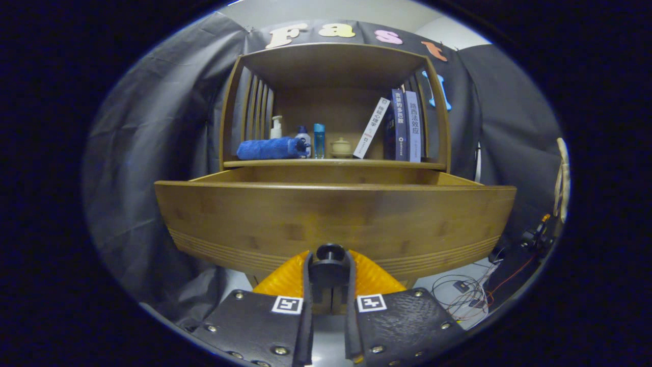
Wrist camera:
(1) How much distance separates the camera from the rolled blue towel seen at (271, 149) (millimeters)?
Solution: Roughly 376 mm.
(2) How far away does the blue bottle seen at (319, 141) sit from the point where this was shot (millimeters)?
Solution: Roughly 576 mm.
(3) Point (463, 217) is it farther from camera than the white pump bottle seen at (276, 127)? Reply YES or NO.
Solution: NO.
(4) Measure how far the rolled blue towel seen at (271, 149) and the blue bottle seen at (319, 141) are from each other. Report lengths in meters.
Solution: Roughly 0.243 m.
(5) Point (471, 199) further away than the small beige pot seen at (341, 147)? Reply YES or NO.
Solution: NO.
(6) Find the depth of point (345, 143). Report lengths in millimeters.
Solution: Roughly 559 mm.
